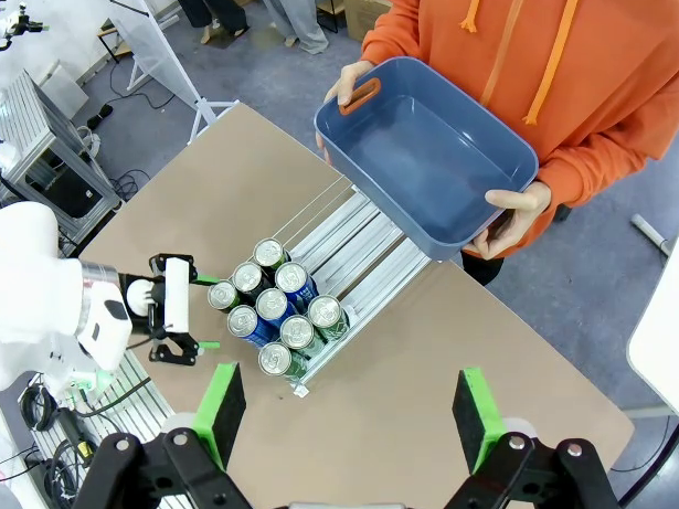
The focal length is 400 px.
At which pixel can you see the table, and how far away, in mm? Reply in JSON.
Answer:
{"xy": [432, 354], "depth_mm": 686}

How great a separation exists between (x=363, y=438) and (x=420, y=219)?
0.39 m

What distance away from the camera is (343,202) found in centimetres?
82.2

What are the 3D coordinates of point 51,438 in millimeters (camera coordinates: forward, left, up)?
(829, 827, -520)

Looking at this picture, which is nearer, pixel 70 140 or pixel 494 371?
pixel 494 371

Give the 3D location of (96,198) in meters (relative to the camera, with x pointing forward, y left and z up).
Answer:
(1.808, 1.279, 0.304)

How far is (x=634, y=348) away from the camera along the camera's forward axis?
0.63m

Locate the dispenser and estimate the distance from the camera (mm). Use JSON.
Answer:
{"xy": [356, 250], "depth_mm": 773}

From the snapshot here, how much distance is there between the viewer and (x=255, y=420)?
68.2 cm

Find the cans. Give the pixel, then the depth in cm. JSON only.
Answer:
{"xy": [275, 308], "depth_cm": 60.7}

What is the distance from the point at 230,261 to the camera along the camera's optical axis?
81.1 cm

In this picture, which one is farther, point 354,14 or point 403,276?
point 354,14

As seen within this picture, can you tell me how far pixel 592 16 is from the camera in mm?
331

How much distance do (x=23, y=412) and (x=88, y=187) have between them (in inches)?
49.63

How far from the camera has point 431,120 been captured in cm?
61.6

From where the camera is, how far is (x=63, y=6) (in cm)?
198.0

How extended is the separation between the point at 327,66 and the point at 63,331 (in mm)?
2204

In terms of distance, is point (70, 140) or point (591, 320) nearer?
point (591, 320)

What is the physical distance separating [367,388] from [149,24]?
167.4 cm

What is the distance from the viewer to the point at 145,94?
7.737 feet
